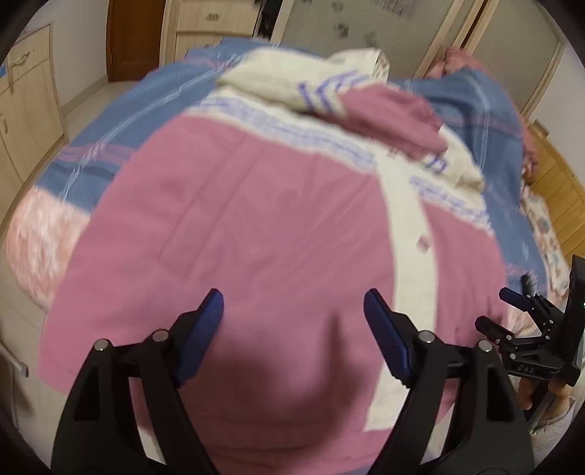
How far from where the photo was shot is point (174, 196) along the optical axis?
136 millimetres

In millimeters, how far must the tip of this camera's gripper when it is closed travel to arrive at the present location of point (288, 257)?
22

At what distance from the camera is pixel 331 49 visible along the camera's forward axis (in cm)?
82.2

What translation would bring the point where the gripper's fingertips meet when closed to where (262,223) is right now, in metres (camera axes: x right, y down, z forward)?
(-0.020, -0.041, 0.016)

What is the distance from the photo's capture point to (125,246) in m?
0.110

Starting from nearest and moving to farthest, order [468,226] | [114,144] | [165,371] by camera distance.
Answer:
[165,371] < [114,144] < [468,226]

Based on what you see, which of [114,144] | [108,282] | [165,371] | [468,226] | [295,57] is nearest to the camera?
[165,371]

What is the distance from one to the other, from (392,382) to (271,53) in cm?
43.8

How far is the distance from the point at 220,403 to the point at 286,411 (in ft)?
0.119

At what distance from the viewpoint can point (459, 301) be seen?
168 millimetres

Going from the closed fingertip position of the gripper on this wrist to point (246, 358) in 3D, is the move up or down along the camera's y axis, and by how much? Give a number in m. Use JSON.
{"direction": "down", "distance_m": 0.032}

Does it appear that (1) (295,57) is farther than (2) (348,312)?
Yes

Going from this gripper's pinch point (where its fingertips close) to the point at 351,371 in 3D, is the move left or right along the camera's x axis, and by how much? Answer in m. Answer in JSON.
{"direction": "right", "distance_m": 0.036}

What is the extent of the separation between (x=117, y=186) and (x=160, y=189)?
1.46 inches

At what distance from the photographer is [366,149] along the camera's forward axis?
257 millimetres

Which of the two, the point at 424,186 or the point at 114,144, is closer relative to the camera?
the point at 114,144

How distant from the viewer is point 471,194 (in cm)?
30.5

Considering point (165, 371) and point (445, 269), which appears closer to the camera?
point (165, 371)

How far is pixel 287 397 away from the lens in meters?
0.100

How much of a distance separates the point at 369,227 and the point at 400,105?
0.237 m

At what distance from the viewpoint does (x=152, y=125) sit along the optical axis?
196 millimetres

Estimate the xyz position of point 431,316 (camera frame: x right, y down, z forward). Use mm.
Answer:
(113, 68, 151)

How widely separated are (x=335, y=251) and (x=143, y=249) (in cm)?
12.4

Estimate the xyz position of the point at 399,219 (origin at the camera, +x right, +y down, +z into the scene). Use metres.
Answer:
(0.098, -0.014, 0.192)

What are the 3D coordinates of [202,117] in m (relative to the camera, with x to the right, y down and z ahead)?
(-0.090, -0.115, 0.188)

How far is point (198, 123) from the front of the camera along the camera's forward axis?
0.181 metres

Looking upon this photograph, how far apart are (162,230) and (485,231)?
1.333 feet
